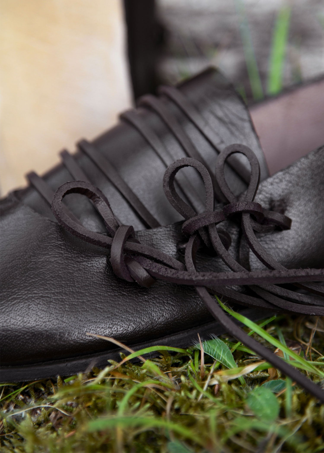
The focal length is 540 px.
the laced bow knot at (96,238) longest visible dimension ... 46 mm
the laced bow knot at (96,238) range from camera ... 183 mm
